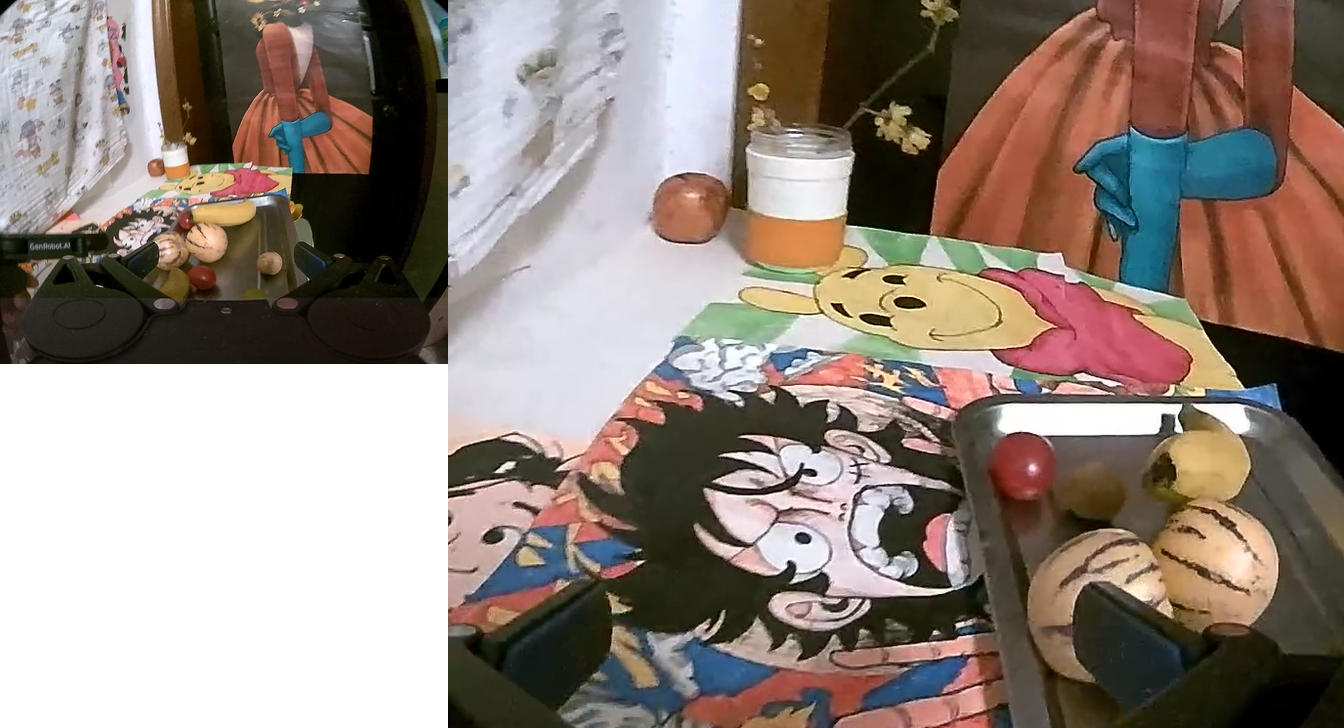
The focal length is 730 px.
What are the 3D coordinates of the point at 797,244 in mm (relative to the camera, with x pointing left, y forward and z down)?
(75, 551, -92)

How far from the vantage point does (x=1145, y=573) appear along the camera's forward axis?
216mm

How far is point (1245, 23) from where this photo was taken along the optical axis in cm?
70.8

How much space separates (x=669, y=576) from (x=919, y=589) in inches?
3.71

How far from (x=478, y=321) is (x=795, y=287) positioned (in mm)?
230

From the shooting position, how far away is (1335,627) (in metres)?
0.253

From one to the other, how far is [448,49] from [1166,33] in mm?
720

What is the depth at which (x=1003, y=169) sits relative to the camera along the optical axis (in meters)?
0.827

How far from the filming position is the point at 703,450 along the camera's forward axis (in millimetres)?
324

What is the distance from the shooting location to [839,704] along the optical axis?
211 mm

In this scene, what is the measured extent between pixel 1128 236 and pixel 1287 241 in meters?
0.212

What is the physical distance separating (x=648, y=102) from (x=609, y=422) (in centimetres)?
36.5

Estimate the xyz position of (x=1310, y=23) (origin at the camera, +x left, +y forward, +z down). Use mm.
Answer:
(-497, 692, -410)

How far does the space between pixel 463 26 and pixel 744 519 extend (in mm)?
301

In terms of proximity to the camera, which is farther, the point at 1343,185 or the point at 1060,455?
the point at 1343,185

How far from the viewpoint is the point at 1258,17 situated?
0.702m

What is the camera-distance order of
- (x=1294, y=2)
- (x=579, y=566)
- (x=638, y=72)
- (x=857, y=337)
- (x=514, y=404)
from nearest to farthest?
(x=579, y=566)
(x=514, y=404)
(x=857, y=337)
(x=638, y=72)
(x=1294, y=2)

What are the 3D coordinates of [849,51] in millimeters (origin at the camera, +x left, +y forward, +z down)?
(43, 680, -314)

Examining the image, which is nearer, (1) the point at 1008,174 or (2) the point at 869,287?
(2) the point at 869,287

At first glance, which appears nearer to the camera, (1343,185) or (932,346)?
(932,346)

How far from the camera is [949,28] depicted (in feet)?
2.495

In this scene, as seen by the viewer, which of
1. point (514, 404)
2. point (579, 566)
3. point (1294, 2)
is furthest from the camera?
point (1294, 2)

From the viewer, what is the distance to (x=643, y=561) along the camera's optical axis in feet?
0.836
